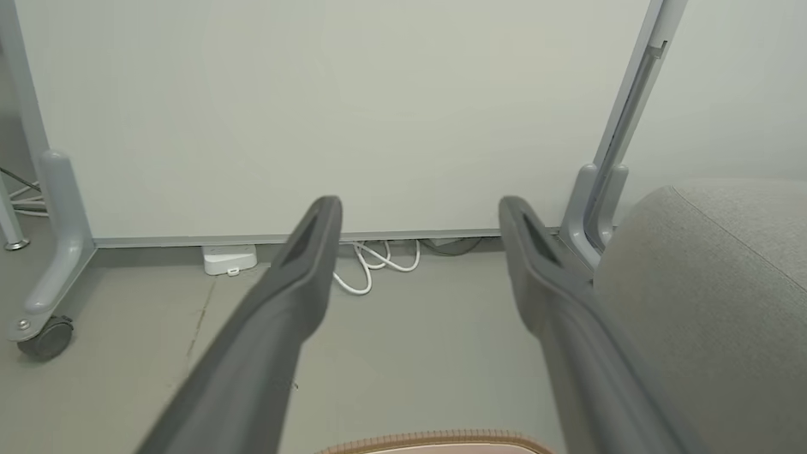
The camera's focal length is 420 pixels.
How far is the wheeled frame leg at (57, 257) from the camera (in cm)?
63.2
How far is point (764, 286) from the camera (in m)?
0.444
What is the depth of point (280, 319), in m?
0.071
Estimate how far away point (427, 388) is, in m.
0.639
